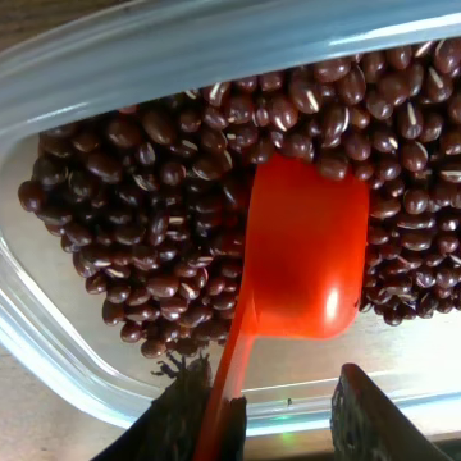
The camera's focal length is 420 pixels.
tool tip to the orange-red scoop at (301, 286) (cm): 2.3
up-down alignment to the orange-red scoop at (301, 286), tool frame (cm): up by 2.0
